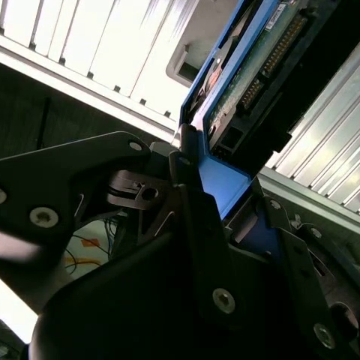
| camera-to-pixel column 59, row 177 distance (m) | 0.08 |
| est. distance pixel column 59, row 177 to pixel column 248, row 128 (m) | 0.08 |
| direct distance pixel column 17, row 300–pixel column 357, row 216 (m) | 0.60 |
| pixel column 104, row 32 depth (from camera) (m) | 0.39 |
